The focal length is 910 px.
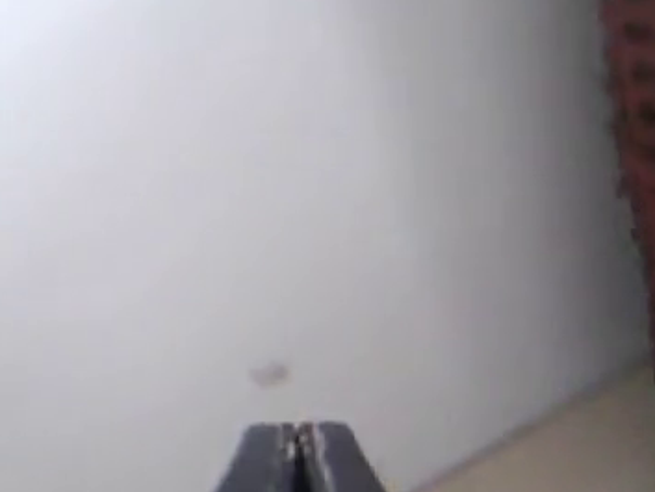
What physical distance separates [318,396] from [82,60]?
0.658 ft

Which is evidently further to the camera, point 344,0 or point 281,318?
point 281,318

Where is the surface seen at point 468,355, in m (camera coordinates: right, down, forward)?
(0.072, 0.056, 0.471)

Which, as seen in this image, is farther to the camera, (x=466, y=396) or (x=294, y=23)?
(x=466, y=396)

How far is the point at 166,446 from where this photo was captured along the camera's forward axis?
1.342 ft

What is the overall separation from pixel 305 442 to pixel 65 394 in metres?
0.288

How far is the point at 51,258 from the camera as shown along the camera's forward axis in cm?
34.2

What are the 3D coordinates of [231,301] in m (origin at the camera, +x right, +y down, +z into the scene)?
(-0.041, 0.024, 0.389)

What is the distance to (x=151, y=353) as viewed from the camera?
15.06 inches

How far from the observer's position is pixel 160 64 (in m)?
0.327

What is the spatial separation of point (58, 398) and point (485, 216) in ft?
0.683

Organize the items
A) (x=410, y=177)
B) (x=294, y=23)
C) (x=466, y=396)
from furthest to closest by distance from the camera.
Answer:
(x=466, y=396) → (x=410, y=177) → (x=294, y=23)

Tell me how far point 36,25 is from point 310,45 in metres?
0.103

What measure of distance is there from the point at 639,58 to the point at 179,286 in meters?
0.194

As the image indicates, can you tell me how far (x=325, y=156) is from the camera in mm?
377

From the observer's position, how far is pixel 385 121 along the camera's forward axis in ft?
1.252

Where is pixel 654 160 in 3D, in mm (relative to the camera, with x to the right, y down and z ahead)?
(117, -31, 334)

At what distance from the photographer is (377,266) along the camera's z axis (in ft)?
1.366

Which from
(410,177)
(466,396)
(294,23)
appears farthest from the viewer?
(466,396)

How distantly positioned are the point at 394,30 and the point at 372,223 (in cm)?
8.6

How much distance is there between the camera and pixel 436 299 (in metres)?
0.443

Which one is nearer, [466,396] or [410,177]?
[410,177]

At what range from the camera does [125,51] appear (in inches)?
12.56
